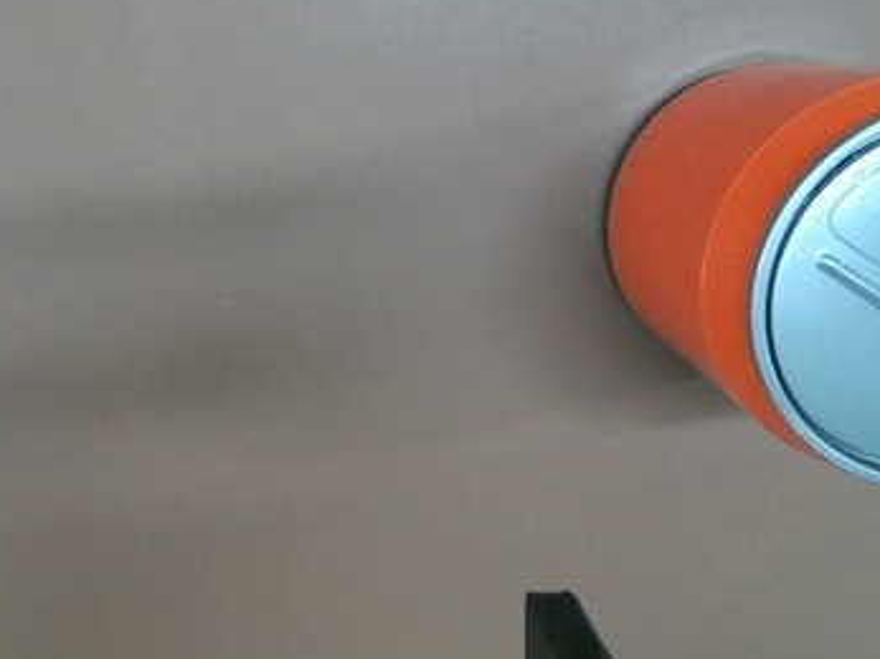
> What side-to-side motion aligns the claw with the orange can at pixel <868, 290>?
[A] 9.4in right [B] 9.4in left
[A]
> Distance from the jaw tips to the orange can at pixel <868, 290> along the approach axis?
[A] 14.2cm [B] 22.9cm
[B]
